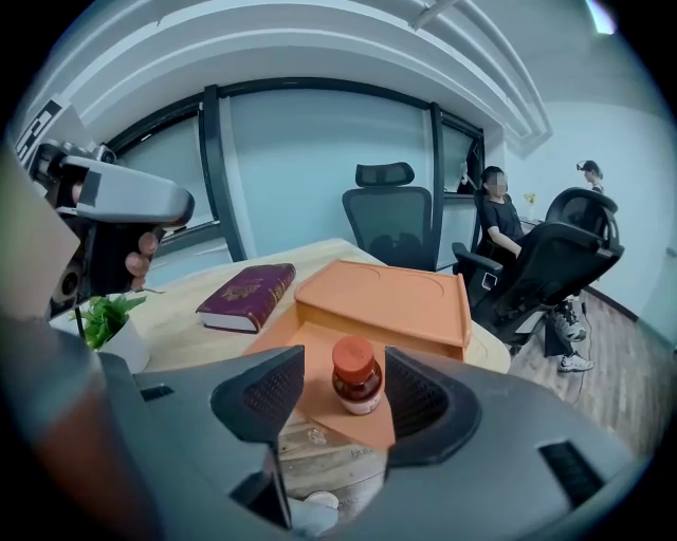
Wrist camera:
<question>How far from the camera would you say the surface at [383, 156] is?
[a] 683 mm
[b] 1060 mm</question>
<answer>b</answer>
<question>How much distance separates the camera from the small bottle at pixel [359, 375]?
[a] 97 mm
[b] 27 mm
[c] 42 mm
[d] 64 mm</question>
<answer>a</answer>
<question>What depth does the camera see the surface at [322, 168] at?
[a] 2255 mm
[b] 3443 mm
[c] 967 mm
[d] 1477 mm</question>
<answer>c</answer>
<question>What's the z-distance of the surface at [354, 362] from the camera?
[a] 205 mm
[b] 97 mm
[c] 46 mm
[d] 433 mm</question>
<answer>b</answer>
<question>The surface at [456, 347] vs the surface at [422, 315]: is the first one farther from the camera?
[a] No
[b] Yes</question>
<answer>a</answer>
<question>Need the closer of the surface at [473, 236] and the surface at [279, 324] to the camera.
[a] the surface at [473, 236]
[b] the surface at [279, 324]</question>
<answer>b</answer>
